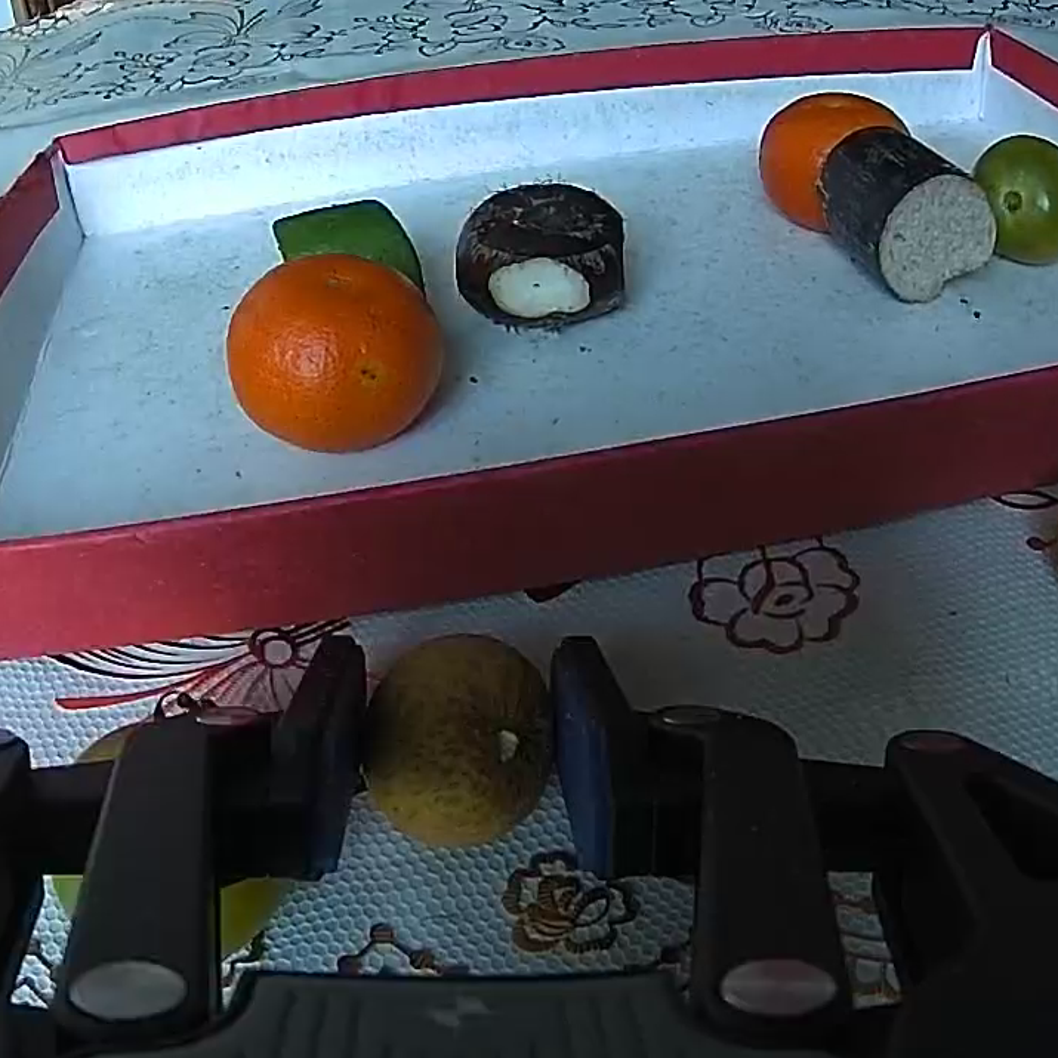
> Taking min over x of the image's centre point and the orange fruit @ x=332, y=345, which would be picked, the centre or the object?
the object
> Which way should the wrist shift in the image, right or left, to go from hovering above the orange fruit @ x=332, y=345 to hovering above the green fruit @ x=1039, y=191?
right
